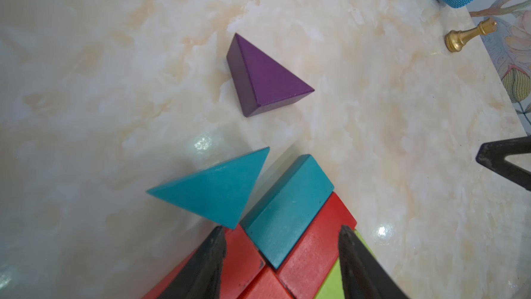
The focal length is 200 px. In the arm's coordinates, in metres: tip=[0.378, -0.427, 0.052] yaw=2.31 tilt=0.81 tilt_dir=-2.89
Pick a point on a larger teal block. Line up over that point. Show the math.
Larger teal block: pixel (275, 224)
Going straight down, the gripper lands at: (266, 227)
Error right in the image ≈ 0.006 m
Error up in the image ≈ 0.002 m
Image right, in the arm's axes = (cos(yaw), sin(yaw)) = (cos(2.31), sin(2.31)) = (-0.674, 0.739)
Image up, in the arm's axes = (-sin(yaw), cos(yaw)) = (-0.739, -0.674)
Move = error right × image right + error up × image up = 0.006 × (-0.674, 0.739) + 0.002 × (-0.739, -0.674) = (-0.006, 0.003) m
Target = tip + move = (0.378, -0.427) + (-0.006, 0.003) = (0.372, -0.424) m
Distance to move = √((-0.006)² + 0.003²) = 0.007 m
Already lined up (within 0.02 m)? 0.007 < 0.02, so yes
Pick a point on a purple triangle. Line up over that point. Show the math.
Purple triangle: pixel (269, 87)
Going straight down, the gripper lands at: (266, 227)
Error right in the image ≈ -0.006 m
Error up in the image ≈ 0.073 m
Image right, in the arm's axes = (cos(yaw), sin(yaw)) = (cos(2.31), sin(2.31)) = (-0.674, 0.739)
Image up, in the arm's axes = (-sin(yaw), cos(yaw)) = (-0.739, -0.674)
Move = error right × image right + error up × image up = -0.006 × (-0.674, 0.739) + 0.073 × (-0.739, -0.674) = (-0.050, -0.054) m
Target = tip + move = (0.378, -0.427) + (-0.050, -0.054) = (0.328, -0.481) m
Distance to move = √((-0.050)² + (-0.054)²) = 0.074 m
Already lined up (within 0.02 m)? 0.074 ≥ 0.02, so no
